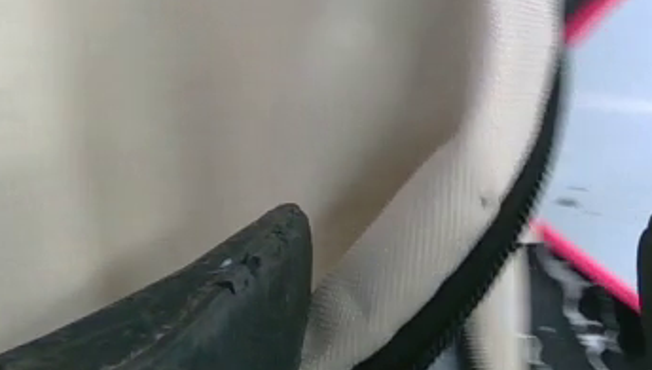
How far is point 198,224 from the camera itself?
0.696ft

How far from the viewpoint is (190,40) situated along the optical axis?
21.3cm

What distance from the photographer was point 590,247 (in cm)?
33.6

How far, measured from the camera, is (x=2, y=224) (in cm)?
19.4

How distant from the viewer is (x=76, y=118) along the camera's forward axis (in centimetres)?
20.6

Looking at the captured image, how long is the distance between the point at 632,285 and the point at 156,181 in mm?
223

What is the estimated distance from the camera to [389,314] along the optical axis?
0.151 meters

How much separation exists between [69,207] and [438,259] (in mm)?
95

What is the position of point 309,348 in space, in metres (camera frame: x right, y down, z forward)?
(-0.002, 0.029, 0.154)

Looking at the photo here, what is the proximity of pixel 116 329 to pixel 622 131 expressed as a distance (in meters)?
0.256

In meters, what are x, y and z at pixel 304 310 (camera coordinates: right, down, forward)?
(-0.003, 0.022, 0.148)

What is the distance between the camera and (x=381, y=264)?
152 mm

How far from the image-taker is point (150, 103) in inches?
8.42

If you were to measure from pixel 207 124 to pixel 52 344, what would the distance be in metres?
0.123

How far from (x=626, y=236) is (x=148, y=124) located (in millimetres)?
210

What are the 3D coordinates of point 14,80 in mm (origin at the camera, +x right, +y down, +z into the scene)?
(-68, -24, 198)

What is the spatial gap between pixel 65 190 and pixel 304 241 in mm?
79

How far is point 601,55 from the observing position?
292 millimetres
